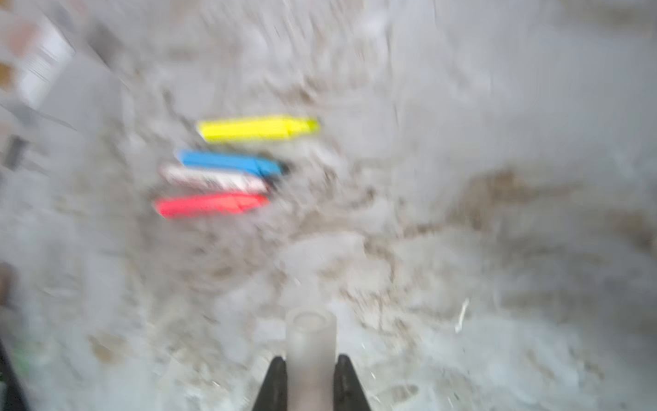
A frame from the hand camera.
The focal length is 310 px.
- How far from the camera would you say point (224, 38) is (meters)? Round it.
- 0.32 m
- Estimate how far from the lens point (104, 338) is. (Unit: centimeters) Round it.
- 30 cm
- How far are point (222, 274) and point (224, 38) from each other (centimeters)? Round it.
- 23 cm
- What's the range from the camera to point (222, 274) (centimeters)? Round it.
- 26 cm
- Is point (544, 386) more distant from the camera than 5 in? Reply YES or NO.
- YES
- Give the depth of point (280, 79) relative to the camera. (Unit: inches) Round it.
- 11 in
